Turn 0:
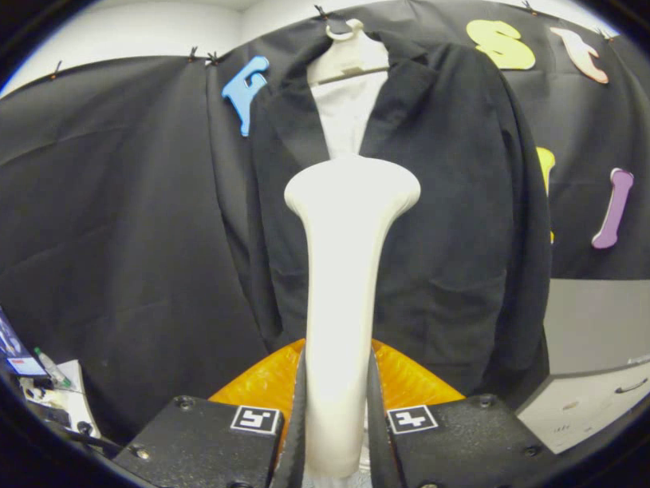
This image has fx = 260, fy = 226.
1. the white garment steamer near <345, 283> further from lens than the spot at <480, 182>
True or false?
False.
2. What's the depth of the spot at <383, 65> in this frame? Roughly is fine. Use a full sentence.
Looking through the camera, the spot at <383, 65> is about 26 centimetres away.
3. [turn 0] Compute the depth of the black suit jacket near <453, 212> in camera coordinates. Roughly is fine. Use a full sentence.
In camera coordinates, the black suit jacket near <453, 212> has a depth of 26 centimetres.
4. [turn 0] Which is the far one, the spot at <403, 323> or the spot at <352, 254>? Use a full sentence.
From the camera's viewpoint, the farther of the spot at <403, 323> and the spot at <352, 254> is the spot at <403, 323>.
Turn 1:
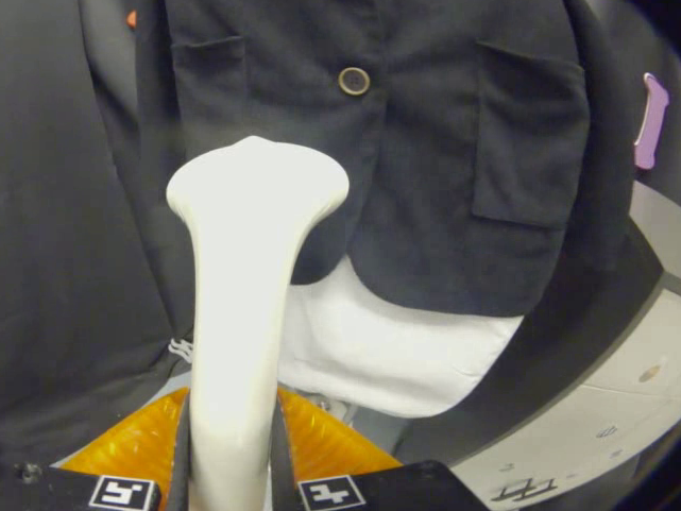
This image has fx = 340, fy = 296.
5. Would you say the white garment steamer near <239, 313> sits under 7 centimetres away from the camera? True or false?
False.
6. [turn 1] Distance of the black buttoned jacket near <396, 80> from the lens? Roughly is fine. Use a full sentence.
The scene depth at the black buttoned jacket near <396, 80> is 21 centimetres.
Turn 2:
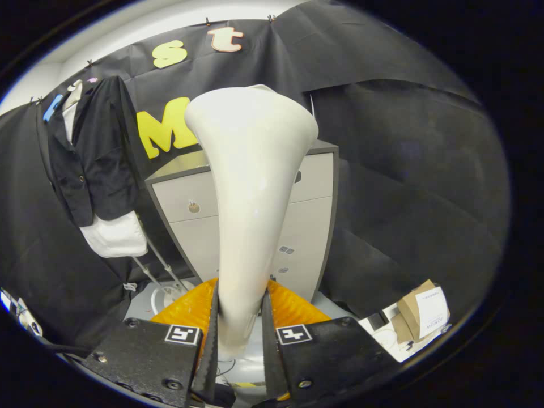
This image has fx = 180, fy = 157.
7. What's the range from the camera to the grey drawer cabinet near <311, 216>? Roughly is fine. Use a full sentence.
The scene depth at the grey drawer cabinet near <311, 216> is 13 centimetres.
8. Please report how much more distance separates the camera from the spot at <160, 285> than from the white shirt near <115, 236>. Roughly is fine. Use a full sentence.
Depth-wise, the spot at <160, 285> exceeds the white shirt near <115, 236> by 12 centimetres.
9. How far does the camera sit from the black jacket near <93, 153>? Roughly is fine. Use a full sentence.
The camera's distance to the black jacket near <93, 153> comes out to 8 centimetres.
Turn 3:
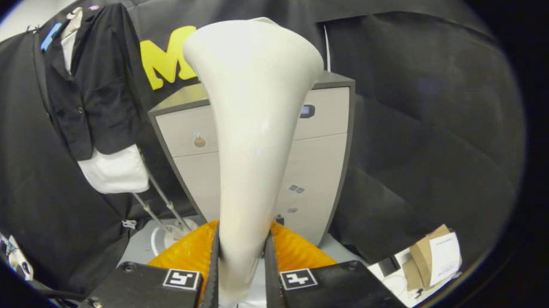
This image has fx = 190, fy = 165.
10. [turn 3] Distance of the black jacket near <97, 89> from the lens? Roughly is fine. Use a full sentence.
From the lens, the black jacket near <97, 89> is about 9 centimetres away.
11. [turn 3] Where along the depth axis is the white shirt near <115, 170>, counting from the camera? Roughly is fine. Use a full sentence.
The white shirt near <115, 170> lies at roughly 12 centimetres from the camera.
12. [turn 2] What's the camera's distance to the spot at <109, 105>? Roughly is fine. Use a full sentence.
The z-distance from the camera to the spot at <109, 105> is 8 centimetres.
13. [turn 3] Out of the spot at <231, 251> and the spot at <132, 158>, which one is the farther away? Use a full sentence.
Measured from the camera, the farther of the spot at <231, 251> and the spot at <132, 158> is the spot at <132, 158>.
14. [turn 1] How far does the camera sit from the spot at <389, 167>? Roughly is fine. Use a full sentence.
Looking through the camera, the spot at <389, 167> is about 24 centimetres away.
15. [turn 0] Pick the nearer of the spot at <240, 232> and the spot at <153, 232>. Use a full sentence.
Out of the spot at <240, 232> and the spot at <153, 232>, closest to the camera is the spot at <153, 232>.
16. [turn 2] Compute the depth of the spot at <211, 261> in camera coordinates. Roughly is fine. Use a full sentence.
The estimated depth of the spot at <211, 261> from the camera is 15 centimetres.
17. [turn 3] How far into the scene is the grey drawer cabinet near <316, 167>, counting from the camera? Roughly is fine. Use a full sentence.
The grey drawer cabinet near <316, 167> has a depth from the camera of 14 centimetres.
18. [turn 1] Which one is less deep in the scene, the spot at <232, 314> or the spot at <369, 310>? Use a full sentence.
Looking at the spot at <232, 314> and the spot at <369, 310>, what sits nearer the lens is the spot at <232, 314>.
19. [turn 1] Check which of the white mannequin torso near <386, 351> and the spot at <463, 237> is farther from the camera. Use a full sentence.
Comparing the white mannequin torso near <386, 351> with the spot at <463, 237>, the object at greater depth is the white mannequin torso near <386, 351>.
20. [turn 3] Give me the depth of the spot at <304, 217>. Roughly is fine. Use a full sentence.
The spot at <304, 217> sits 18 centimetres from the camera.
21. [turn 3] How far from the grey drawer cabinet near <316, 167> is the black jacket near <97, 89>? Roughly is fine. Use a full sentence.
In the real scene, the black jacket near <97, 89> and the grey drawer cabinet near <316, 167> are separated by 18 centimetres, point to point.
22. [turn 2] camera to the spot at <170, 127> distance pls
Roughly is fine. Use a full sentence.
The depth of the spot at <170, 127> is 24 centimetres.
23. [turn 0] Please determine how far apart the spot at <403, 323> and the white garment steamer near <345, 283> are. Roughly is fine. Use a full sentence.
Taking depth into account, the spot at <403, 323> and the white garment steamer near <345, 283> are 23 centimetres apart.
